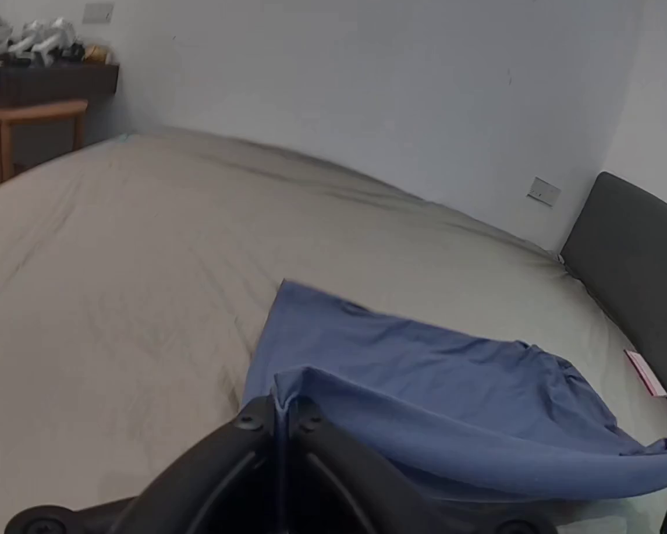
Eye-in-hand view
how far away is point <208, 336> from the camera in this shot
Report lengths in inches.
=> 15.5
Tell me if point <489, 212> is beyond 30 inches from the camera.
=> Yes
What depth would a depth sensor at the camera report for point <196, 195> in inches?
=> 28.3
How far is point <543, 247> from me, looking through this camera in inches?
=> 57.9
